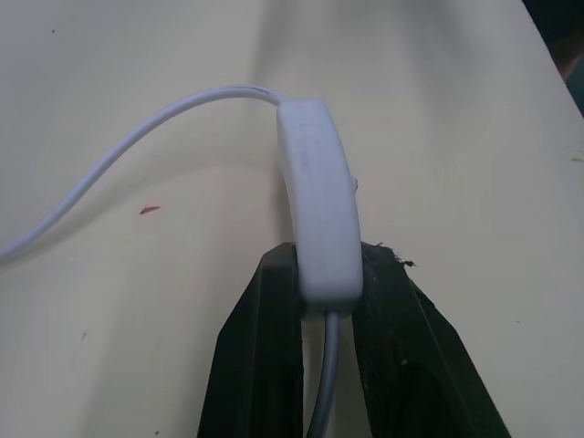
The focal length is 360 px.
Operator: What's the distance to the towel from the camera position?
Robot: No towel in view, so I can't say.
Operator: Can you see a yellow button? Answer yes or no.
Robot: no
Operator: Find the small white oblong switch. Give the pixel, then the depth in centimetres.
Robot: [317, 205], 7.8 centimeters
